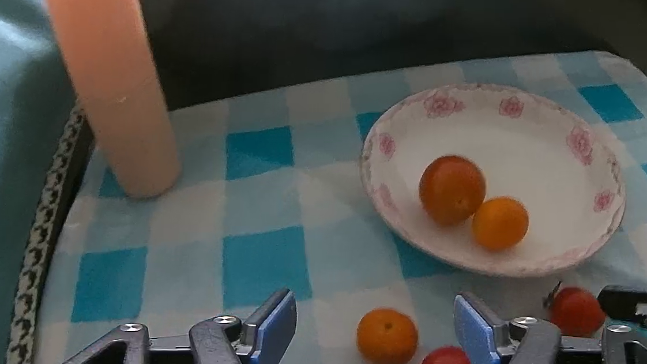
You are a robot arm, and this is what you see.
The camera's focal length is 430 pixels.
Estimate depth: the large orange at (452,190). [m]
about 0.246 metres
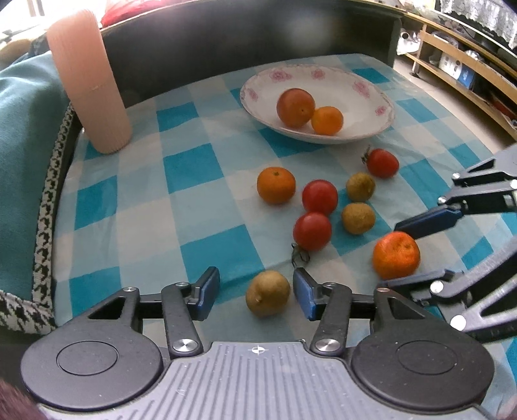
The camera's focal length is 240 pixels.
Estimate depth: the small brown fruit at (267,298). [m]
about 0.132 metres
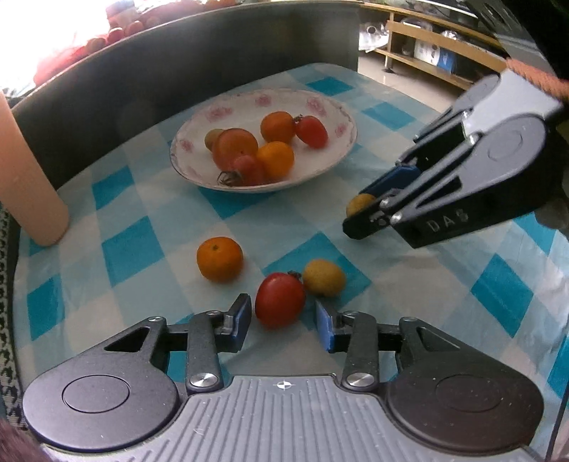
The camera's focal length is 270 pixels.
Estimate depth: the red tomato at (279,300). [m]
about 0.134 metres
